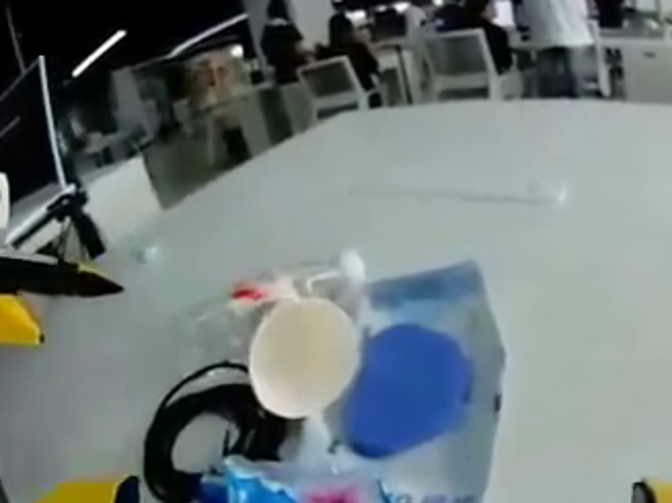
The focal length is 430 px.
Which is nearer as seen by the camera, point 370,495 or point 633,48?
point 370,495

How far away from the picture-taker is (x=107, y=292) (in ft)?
1.174

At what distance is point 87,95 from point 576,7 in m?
5.004

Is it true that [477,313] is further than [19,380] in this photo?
No

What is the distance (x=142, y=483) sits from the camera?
0.258 metres

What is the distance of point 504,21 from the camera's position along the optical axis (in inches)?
117.35

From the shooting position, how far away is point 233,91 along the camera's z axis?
16.247 feet

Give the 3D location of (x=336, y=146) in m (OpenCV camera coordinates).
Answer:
(-0.002, -0.227, 0.927)

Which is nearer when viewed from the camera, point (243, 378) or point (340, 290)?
point (243, 378)

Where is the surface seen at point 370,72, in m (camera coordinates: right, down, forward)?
(0.249, -1.416, 3.232)

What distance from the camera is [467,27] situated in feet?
8.069

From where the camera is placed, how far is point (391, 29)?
11.722 feet

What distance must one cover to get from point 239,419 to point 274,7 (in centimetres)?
545.0

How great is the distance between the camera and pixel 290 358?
0.842 ft

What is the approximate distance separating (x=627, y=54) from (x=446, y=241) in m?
2.871

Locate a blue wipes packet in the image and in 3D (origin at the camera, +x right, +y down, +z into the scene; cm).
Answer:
(418, 382), at (5.2, 8.5, 26.8)

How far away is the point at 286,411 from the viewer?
0.839 feet

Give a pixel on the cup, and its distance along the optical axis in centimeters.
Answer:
(305, 356), 26.0 centimeters

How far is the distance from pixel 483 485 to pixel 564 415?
0.240ft

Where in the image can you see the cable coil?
[194,409]
